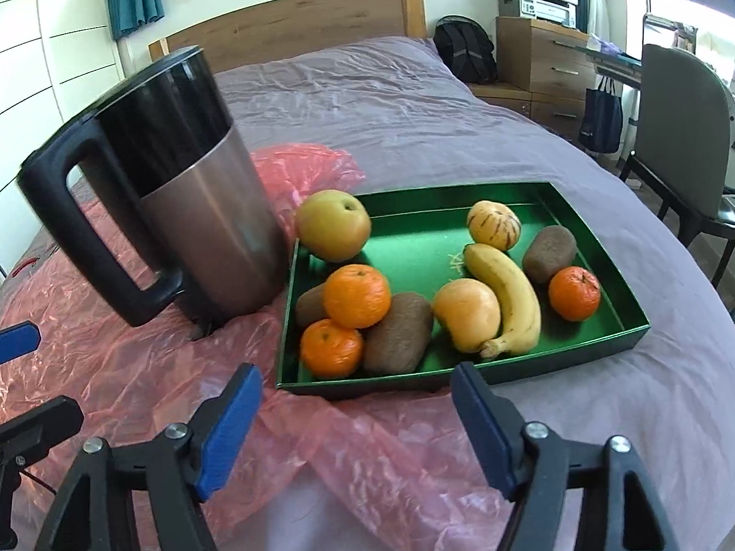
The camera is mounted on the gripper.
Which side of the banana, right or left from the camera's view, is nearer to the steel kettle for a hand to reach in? Left
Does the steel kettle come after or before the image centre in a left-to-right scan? Before
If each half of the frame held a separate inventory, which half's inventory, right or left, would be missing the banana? Left
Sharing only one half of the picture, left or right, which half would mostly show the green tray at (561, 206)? Right
